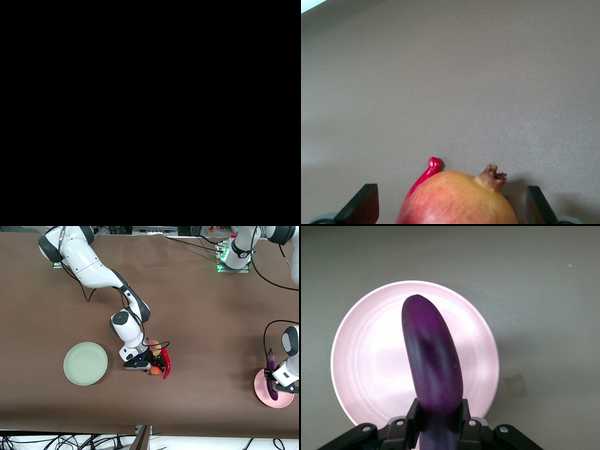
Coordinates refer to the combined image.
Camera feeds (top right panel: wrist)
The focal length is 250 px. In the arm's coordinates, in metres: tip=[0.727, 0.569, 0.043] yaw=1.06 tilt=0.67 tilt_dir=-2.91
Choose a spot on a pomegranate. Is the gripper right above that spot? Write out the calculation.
Pomegranate: pixel (456, 219)
Spot straight below the gripper: (454, 191)
Error right in the picture ≈ 0.015 m
Error up in the picture ≈ -0.015 m
Picture right, in the arm's axes = (cos(yaw), sin(yaw)) = (cos(1.06), sin(1.06)) = (0.489, 0.872)
Picture up, in the arm's axes = (-sin(yaw), cos(yaw)) = (-0.872, 0.489)
Move = error right × picture right + error up × picture up = 0.015 × (0.489, 0.872) + (-0.015) × (-0.872, 0.489) = (0.020, 0.006) m
New position = tip + move = (0.727, 0.569) + (0.020, 0.006) = (0.747, 0.575) m
Length of the move = √(0.020² + 0.006²) = 0.021 m
Lined up (within 0.02 m)? 0.021 ≥ 0.02, so no
